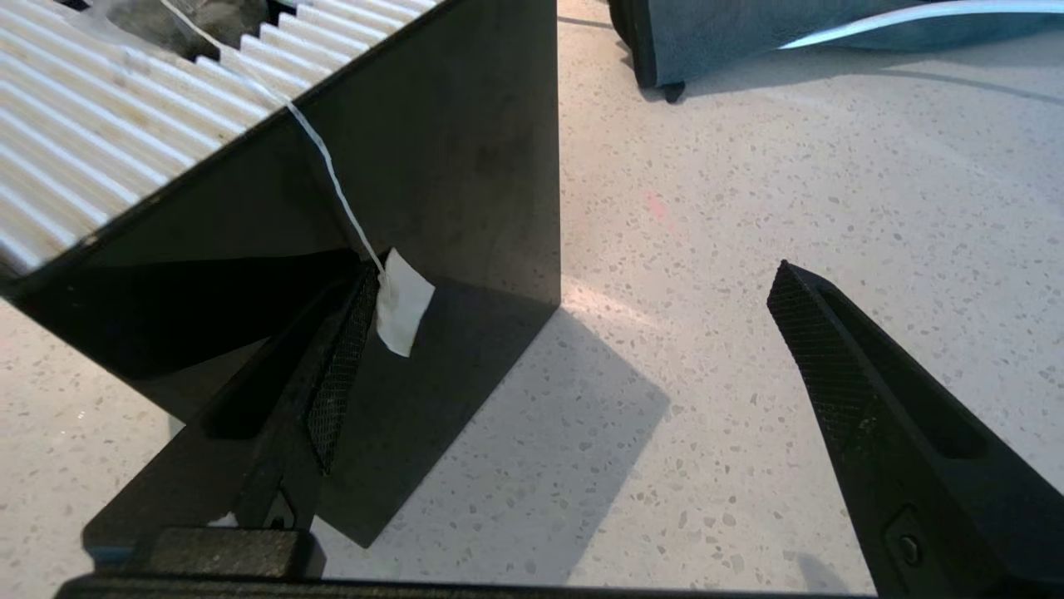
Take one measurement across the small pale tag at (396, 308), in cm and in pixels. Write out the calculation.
Physical size ~ 2.1 cm
Edges: (384, 342), (412, 269)
Size in pixels = sqrt((412 - 384)**2 + (342 - 269)**2) = 78 px
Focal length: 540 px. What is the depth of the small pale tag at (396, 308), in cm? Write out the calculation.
Depth = focal length * physical size / size in pixels = 540 * 2.1 / 78 = 14.5 cm
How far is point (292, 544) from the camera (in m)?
0.060
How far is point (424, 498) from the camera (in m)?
0.198
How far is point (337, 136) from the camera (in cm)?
10.5
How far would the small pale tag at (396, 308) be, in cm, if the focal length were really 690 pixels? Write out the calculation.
Depth = focal length * physical size / size in pixels = 690 * 2.1 / 78 = 18.6 cm
